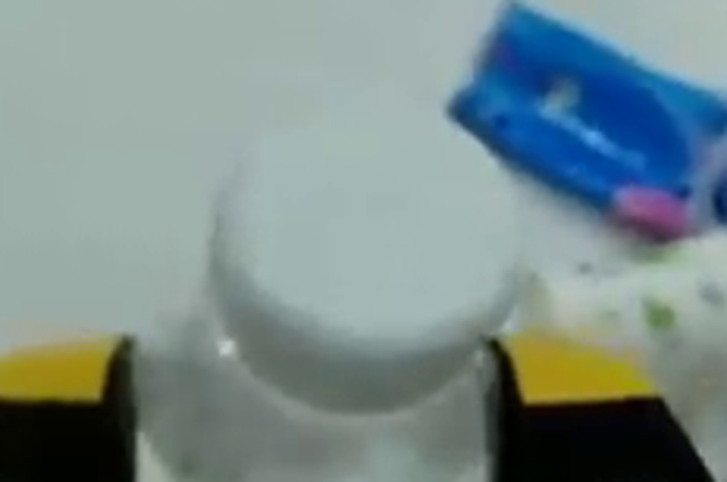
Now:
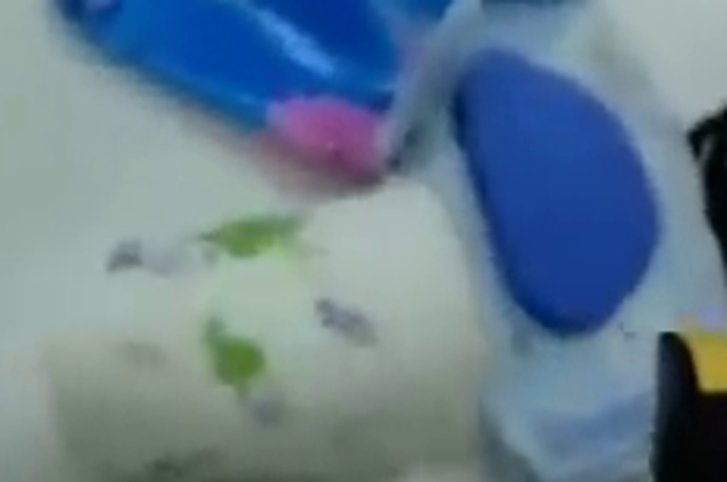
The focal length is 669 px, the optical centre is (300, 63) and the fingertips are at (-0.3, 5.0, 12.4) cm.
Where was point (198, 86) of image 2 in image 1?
[566, 177]
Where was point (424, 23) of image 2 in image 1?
[712, 139]
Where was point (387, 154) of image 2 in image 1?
[685, 226]
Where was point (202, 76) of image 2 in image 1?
[569, 170]
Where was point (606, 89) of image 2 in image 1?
out of view
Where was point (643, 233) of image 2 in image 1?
out of view
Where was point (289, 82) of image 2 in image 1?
[625, 176]
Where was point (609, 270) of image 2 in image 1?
out of view
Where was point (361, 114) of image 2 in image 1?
[672, 199]
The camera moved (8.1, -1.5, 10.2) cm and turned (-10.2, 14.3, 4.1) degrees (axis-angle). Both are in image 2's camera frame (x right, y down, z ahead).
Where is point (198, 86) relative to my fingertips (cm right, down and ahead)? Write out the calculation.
Match in image 1: (566, 177)
Lens distortion: too large to triangulate
Depth by eye ≈ 21.3 cm
Right of the camera = (x - centre x) × depth / focal length = (198 - 300) × 21.3 / 669 = -3.2 cm
Down from the camera = (y - centre y) × depth / focal length = (86 - 63) × 21.3 / 669 = 0.7 cm
From the fingertips = (right, down, depth) - fingertips = (-3.2, 0.7, 21.3) - (-0.3, 5.0, 12.4) = (-2.9, -4.3, 8.9) cm
Would the fingertips close on that exact spot? no
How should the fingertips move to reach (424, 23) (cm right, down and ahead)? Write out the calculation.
Match in image 1: (712, 139)
Lens distortion: too large to triangulate
Depth by eye ≈ 20.4 cm
Right of the camera = (x - centre x) × depth / focal length = (424 - 300) × 20.4 / 669 = 3.8 cm
Down from the camera = (y - centre y) × depth / focal length = (23 - 63) × 20.4 / 669 = -1.2 cm
From the fingertips = (right, down, depth) - fingertips = (3.8, -1.2, 20.4) - (-0.3, 5.0, 12.4) = (4.1, -6.2, 8.0) cm
Would the fingertips close on that exact spot? no
